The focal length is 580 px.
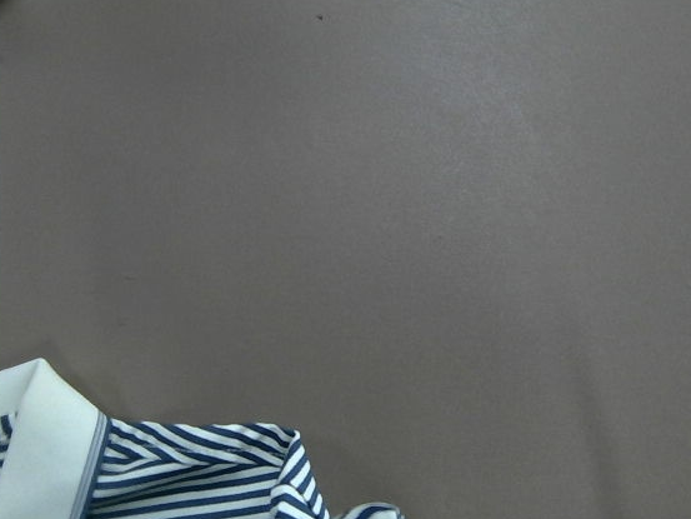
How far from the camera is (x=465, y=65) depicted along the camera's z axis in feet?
0.908

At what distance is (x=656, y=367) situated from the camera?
0.240 m

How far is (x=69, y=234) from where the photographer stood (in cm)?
27.4

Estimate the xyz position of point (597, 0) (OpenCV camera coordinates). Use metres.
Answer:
(0.121, -0.124, 0.278)

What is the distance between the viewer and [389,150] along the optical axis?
27.1cm

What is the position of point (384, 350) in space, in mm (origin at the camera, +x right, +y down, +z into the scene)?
(17, 40, 252)

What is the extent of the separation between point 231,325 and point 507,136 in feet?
0.502

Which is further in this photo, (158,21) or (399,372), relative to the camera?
(158,21)

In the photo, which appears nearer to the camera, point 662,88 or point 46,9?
point 662,88

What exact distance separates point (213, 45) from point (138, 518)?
0.732ft

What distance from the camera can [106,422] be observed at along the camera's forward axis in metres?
0.252

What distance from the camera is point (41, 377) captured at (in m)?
0.250

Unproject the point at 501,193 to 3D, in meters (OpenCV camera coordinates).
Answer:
(0.071, -0.030, 0.262)

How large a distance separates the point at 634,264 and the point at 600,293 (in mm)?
19

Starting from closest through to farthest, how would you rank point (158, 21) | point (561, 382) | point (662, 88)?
point (561, 382) → point (662, 88) → point (158, 21)

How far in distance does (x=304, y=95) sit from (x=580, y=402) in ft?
0.612

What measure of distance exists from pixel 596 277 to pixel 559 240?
22 mm

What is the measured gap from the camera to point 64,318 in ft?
0.872

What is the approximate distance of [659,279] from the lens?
0.247m

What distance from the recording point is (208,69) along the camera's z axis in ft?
0.949

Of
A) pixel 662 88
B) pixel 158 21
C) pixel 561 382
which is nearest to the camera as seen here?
pixel 561 382

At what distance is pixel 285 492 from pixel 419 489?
5.6cm

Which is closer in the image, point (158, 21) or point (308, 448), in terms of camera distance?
point (308, 448)
